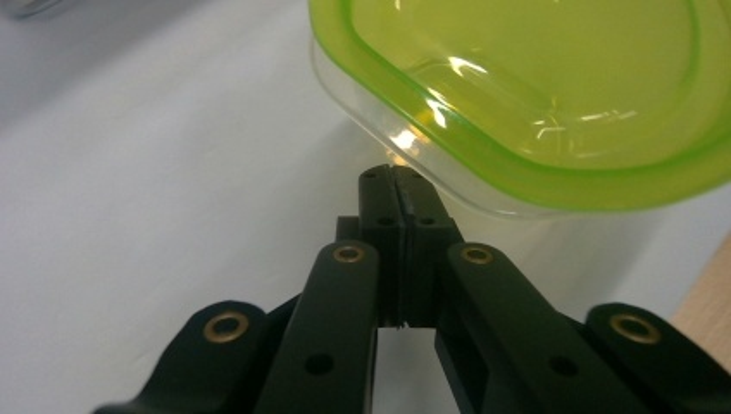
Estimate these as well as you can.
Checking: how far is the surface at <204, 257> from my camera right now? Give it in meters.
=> 0.121 meters
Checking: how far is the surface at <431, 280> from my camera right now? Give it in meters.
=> 0.086 meters
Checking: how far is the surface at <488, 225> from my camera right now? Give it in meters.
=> 0.126 meters
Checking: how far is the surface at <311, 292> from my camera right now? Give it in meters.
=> 0.067 meters
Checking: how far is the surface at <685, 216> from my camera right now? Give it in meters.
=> 0.133 meters
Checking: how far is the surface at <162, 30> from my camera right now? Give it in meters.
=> 0.153 meters
